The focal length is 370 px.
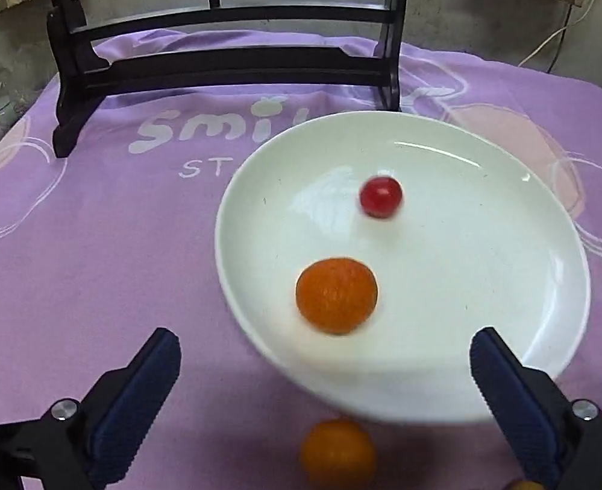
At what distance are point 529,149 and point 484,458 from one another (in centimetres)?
28.8

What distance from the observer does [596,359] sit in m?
0.19

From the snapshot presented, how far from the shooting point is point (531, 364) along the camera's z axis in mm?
180

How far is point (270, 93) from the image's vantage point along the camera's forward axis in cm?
37.0

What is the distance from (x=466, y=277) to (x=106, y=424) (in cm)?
22.6

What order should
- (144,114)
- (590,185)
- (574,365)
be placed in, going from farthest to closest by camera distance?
(144,114) > (590,185) > (574,365)

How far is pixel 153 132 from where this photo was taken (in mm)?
332

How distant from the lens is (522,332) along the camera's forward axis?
0.660 ft

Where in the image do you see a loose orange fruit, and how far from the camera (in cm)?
(337, 453), 14.6 cm

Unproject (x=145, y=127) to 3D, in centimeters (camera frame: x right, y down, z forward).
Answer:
(-15.9, -11.7, 33.9)

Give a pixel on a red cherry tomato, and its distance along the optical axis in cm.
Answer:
(381, 197), 25.3 cm

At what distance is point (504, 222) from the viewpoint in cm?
26.0

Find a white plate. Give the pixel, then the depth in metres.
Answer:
(523, 269), 0.233 metres

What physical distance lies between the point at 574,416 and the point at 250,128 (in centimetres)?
32.3

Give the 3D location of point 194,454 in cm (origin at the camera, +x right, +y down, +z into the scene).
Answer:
(-5.8, 11.1, 16.9)

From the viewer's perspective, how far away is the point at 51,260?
0.24 m

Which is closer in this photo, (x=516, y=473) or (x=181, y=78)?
(x=516, y=473)

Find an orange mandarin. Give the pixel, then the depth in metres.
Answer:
(336,294), 0.185 metres

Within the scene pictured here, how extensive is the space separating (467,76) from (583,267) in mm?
297

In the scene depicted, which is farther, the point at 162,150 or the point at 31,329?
the point at 162,150

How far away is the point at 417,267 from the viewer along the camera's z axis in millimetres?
238
